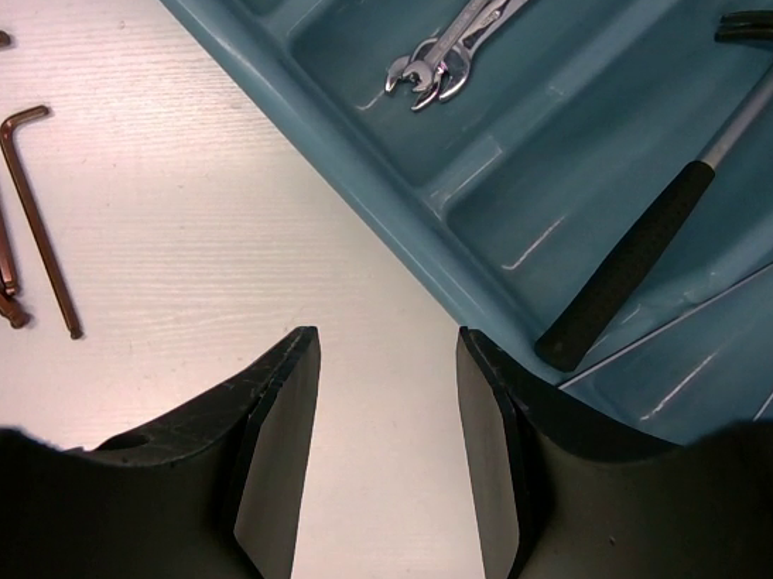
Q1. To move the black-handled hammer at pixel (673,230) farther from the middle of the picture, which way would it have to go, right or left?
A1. Right.

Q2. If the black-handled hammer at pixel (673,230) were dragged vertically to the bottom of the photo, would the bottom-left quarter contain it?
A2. No.

